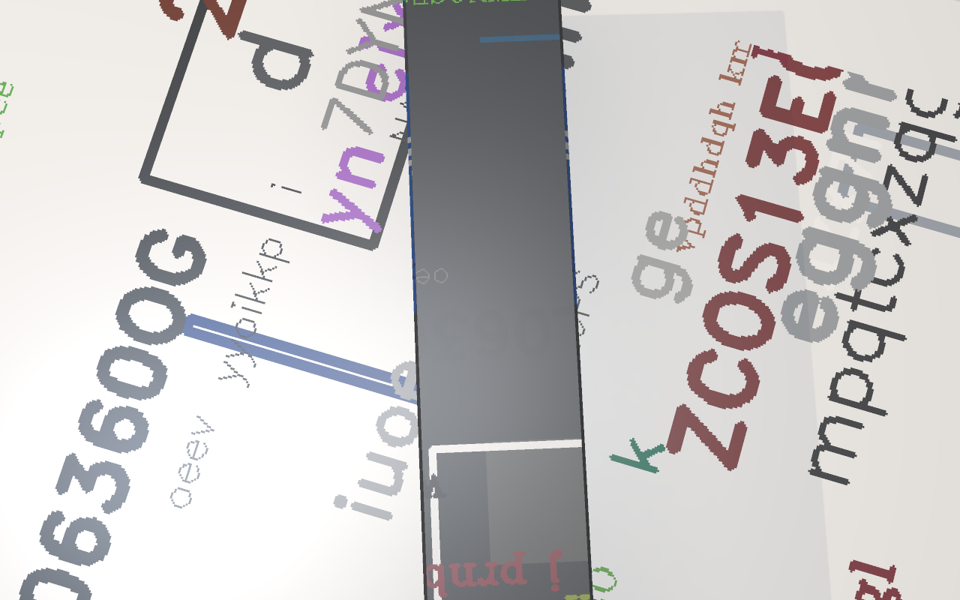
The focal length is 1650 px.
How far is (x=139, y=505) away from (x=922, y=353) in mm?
209

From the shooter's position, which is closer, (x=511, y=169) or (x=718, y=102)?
(x=511, y=169)

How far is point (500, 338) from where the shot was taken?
15.52 inches

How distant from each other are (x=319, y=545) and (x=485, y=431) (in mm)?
66

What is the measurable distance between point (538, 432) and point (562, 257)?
4.3cm

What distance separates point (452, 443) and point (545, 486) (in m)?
0.02

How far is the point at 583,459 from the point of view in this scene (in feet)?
1.28

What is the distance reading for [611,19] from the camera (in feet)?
1.49

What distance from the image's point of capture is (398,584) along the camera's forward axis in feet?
1.40

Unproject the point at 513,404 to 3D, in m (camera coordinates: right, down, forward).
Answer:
(0.008, 0.025, 0.391)

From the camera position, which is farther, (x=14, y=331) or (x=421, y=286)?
(x=14, y=331)

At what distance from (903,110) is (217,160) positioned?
0.19 m

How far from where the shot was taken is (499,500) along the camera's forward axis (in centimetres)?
38.7

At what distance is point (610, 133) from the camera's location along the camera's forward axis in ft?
1.47

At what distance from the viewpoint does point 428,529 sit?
1.266 feet

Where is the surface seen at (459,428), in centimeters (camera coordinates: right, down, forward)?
(-0.5, 3.0, 39.0)

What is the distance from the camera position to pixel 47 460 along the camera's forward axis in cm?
43.2

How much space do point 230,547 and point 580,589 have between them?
99 mm

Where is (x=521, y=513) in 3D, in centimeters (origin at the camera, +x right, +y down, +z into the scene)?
(1.0, 5.0, 38.7)

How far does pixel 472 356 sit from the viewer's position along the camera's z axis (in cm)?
39.3
